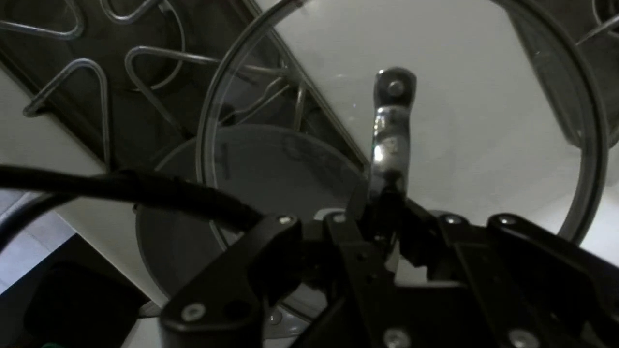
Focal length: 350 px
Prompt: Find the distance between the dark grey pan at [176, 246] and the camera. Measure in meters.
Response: 0.301

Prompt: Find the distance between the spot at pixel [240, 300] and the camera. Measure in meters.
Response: 0.087

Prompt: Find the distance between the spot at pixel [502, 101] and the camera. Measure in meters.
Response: 0.335

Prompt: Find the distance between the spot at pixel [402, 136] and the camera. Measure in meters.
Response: 0.144

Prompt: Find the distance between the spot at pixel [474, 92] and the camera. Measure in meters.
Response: 0.331

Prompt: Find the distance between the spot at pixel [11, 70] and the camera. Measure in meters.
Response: 0.325

